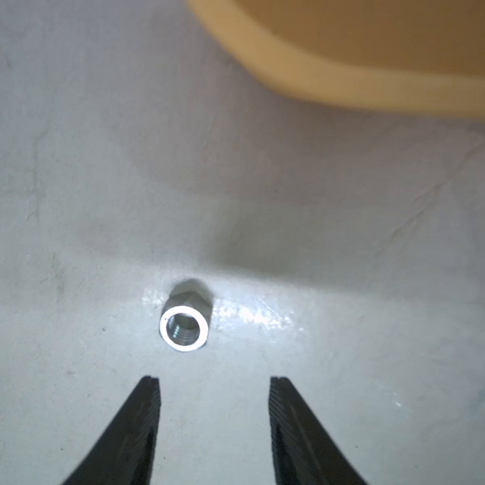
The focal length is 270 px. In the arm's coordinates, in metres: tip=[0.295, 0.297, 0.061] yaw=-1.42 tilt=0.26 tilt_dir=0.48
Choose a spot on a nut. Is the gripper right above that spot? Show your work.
Nut: pixel (184, 327)
Going straight down, the gripper lands at: (224, 323)
Gap right in the picture: about -0.020 m
Gap up in the picture: about -0.001 m
Picture right, in the arm's axes = (cos(yaw), sin(yaw)) = (cos(-1.42), sin(-1.42)) = (0.150, -0.989)
Picture up, in the arm's axes = (-sin(yaw), cos(yaw)) = (0.989, 0.150)
Move = gap right * picture right + gap up * picture up = -0.020 * (0.150, -0.989) + (-0.001) * (0.989, 0.150) = (-0.004, 0.020) m
New position = tip + move = (0.295, 0.297) + (-0.004, 0.020) = (0.291, 0.317) m
Length of the move = sqrt((-0.004)^2 + 0.020^2) = 0.02040 m
Lined up (within 0.02 m)? 0.02040 >= 0.02, so no
